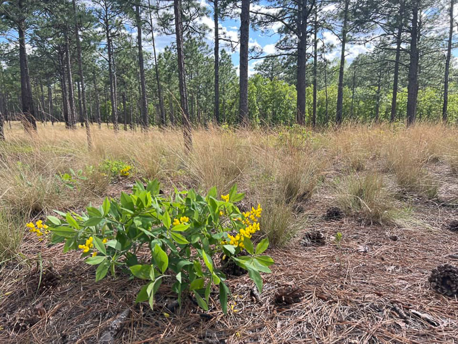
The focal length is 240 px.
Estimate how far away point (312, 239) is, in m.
1.788
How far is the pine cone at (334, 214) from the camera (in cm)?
220.9
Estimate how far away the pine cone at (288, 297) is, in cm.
118.7
